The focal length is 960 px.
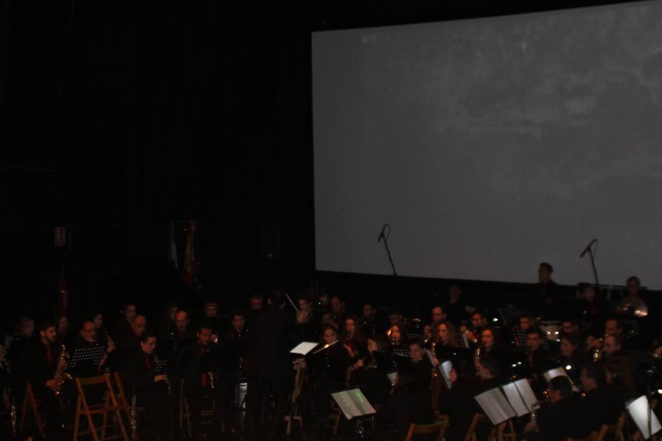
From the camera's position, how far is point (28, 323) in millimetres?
12084

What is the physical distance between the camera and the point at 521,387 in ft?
26.6

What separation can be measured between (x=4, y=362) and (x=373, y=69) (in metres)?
7.45

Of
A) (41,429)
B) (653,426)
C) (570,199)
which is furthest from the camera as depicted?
(570,199)

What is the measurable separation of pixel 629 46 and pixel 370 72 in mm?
4304

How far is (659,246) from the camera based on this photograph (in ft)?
42.4

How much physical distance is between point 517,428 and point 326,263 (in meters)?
7.37

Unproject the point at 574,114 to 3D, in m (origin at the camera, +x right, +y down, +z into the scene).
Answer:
(3.48, -1.51, 13.68)

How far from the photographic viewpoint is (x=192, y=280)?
15.9 meters

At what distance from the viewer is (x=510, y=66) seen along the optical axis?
46.9 ft

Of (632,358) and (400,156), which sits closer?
(632,358)

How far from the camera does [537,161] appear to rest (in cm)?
1406

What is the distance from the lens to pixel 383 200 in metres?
15.8

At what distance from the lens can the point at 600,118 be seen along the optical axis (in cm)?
1346

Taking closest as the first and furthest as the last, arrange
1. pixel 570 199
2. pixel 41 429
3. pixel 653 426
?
pixel 653 426, pixel 41 429, pixel 570 199

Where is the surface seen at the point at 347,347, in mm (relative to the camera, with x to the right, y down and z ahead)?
(184, 1445, 10909)

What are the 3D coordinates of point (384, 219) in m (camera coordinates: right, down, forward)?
(0.88, -0.01, 15.77)

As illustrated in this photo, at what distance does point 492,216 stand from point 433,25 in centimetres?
317

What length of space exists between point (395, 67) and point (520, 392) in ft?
27.5

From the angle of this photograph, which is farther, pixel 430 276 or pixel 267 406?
pixel 430 276

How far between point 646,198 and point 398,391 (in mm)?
6131

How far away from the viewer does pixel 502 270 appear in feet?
47.1
